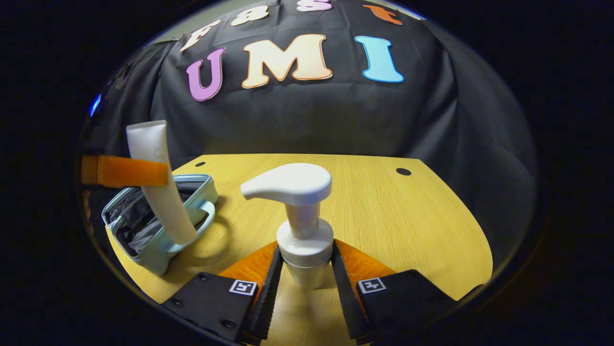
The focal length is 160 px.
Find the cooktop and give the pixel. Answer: Not found
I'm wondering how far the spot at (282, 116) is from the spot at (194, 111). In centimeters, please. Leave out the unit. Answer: 52.4
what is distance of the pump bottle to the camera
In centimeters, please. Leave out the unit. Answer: 9.5
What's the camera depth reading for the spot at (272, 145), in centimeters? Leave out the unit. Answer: 66.2
